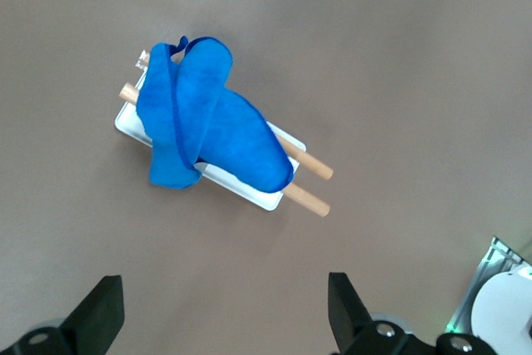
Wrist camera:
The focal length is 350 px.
Question: how far should the hand go to the side and up or down to be in front of the cloth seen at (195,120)
Reply in plain English.
Answer: Shift 1.5 in to the left and 2.9 in up.

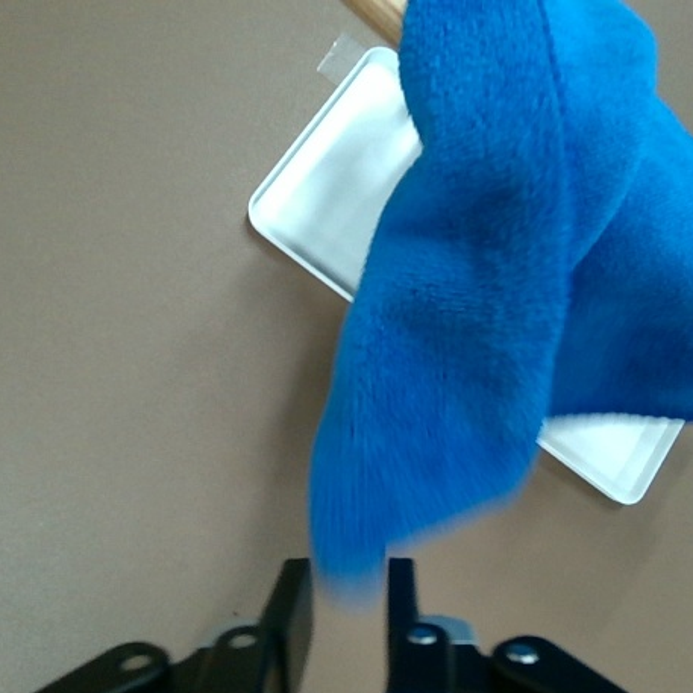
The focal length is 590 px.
Question: how far should the hand go to the side and up or down to be in front of the towel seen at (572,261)
Reply in plain English.
Answer: Shift 2.2 in to the right and 3.6 in up.

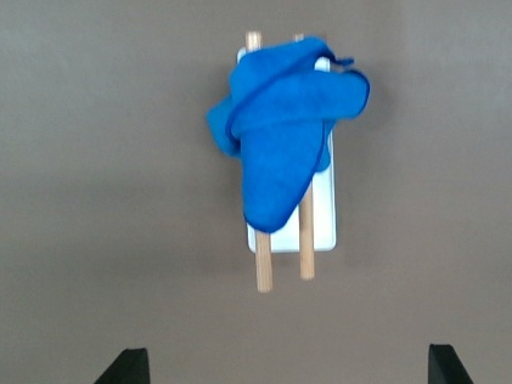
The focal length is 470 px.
Question: how far should the hand go to the side and up or down to be in front of the cloth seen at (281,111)
Reply in plain English.
Answer: Shift 1.0 in to the left and 3.8 in up.

